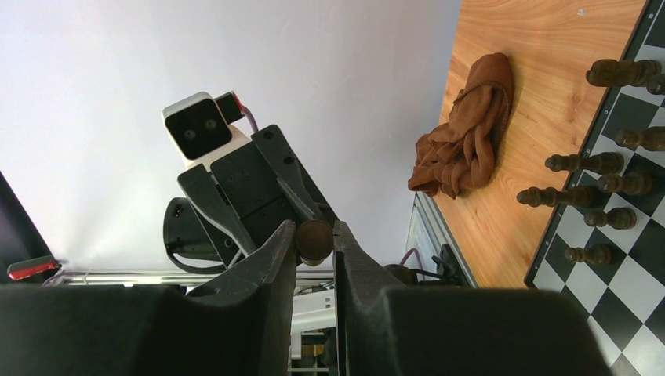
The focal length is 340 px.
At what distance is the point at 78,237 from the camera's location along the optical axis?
848 millimetres

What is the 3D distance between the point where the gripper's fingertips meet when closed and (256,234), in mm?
101

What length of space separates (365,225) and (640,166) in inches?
24.97

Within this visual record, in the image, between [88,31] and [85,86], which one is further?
[85,86]

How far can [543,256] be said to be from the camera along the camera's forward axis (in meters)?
0.32

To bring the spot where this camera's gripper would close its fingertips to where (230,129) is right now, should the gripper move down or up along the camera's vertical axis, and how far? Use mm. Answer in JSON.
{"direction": "up", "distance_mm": 67}

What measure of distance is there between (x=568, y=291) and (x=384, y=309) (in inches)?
13.11

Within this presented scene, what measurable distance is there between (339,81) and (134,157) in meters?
0.47

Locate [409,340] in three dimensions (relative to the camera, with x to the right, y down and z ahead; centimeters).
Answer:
(0.7, 1.4, 3.0)

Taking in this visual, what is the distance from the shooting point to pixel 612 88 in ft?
0.80

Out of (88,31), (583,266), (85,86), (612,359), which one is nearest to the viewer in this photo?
(612,359)

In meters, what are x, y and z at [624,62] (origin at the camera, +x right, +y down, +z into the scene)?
(0.187, -0.078, 0.211)

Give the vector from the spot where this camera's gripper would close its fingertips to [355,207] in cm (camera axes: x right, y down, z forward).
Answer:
(6.9, 3.1, 65.6)

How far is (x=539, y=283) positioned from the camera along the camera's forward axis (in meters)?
0.33

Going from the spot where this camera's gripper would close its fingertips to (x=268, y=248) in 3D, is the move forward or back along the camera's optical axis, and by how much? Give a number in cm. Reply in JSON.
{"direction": "back", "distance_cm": 4.2}

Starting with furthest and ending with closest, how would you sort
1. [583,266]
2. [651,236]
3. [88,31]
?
[88,31]
[583,266]
[651,236]

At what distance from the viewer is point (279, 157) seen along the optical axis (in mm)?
241

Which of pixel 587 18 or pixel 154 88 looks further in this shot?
pixel 154 88

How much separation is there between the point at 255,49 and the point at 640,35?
1.770 ft

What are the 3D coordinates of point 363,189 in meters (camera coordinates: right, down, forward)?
(0.079, 0.008, 0.778)

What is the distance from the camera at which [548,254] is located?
1.024 feet

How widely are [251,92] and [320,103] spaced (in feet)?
0.45

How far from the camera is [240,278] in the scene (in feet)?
0.27

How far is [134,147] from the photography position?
0.71 meters

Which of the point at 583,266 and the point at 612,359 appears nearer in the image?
the point at 612,359

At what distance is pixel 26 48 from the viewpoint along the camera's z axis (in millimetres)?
604

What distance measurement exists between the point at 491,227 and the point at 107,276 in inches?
37.66
